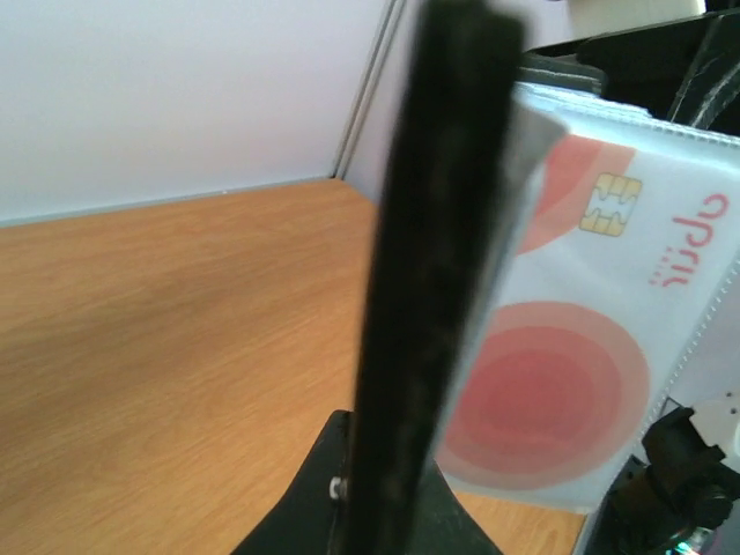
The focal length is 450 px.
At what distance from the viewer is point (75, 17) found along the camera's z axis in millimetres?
503

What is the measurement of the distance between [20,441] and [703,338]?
2.845ft

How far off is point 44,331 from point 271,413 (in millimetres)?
242

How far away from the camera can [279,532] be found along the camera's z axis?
0.175 feet

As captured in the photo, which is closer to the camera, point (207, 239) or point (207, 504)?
point (207, 504)

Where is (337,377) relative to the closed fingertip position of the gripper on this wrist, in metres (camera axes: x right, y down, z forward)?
(-0.035, 0.089, 0.443)

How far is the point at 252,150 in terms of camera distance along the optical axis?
32.24 inches

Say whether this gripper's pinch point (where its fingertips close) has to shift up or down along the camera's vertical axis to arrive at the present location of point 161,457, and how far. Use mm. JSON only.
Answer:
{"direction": "down", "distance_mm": 126}

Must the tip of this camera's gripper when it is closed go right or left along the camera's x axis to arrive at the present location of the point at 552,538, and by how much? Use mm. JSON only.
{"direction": "right", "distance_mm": 191}

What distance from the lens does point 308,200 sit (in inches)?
34.23

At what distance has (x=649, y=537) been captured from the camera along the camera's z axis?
46.9 cm

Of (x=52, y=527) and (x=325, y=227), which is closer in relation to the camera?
(x=52, y=527)

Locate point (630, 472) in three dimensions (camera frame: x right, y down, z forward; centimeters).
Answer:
(33.0, 24.8, 56.0)

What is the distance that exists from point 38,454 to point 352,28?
30.88 inches

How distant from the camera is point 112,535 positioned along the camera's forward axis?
335 millimetres

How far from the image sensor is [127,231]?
0.616 meters

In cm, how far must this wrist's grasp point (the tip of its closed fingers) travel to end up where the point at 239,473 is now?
36.2

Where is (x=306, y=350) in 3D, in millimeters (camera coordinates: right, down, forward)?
(-73, 94, 555)

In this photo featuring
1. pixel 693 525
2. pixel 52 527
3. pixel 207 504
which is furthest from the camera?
pixel 693 525

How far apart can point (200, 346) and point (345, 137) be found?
0.626 metres

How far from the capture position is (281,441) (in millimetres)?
445

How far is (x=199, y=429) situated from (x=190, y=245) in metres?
0.298

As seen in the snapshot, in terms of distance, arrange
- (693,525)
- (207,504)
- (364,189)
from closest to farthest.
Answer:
(207,504) < (693,525) < (364,189)

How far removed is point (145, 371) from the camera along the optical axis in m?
0.455

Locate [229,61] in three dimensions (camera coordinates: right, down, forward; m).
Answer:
(-0.206, -0.320, 0.678)

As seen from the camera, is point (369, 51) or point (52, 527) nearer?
point (52, 527)

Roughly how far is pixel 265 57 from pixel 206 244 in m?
0.319
